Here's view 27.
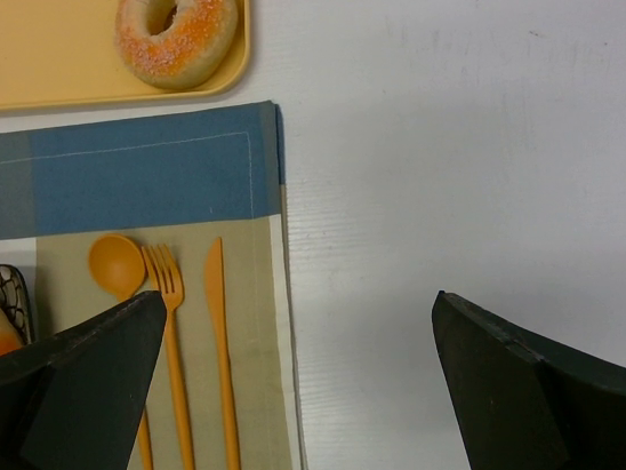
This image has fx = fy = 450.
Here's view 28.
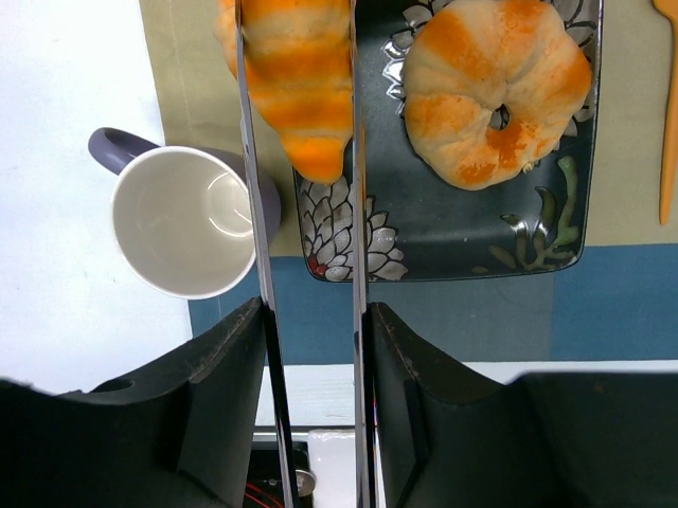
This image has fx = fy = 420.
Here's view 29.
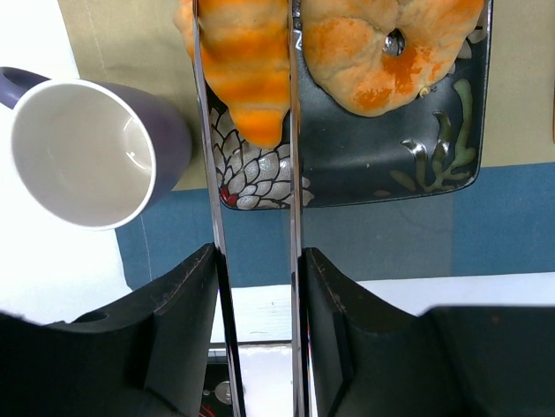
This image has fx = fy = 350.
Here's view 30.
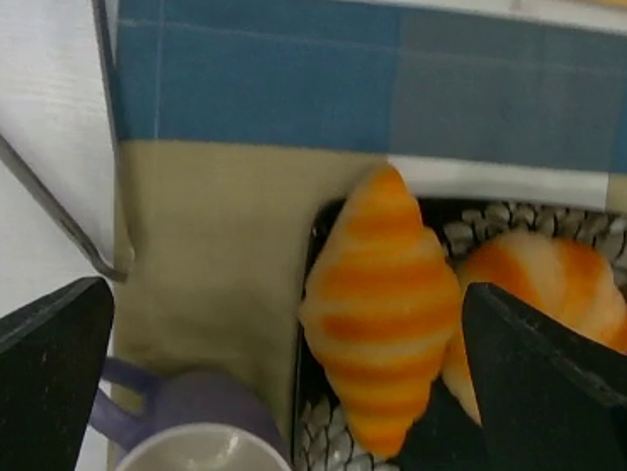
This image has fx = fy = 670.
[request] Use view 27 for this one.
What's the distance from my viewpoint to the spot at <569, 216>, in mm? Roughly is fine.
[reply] Approx. 304 mm.
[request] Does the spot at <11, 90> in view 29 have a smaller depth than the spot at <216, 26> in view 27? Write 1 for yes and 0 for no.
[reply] 1
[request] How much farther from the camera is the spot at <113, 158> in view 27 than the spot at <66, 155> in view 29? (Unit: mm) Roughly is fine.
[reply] 109 mm.
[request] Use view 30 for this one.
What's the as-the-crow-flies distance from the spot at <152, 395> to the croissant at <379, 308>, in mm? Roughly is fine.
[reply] Approx. 119 mm.
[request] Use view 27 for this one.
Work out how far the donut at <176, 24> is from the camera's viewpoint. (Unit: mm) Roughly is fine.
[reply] Approx. 290 mm.
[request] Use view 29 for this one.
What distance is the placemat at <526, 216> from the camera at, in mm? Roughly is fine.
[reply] Approx. 276 mm.
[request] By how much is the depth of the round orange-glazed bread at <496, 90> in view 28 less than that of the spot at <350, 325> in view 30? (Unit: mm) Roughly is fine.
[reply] 74 mm.
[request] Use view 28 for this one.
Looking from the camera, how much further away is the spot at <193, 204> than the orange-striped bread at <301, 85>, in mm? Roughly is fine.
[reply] Approx. 97 mm.
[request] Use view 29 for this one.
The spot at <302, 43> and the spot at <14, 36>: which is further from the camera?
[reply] The spot at <14, 36>.
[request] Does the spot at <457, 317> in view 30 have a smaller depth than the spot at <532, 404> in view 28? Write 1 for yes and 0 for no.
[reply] 0
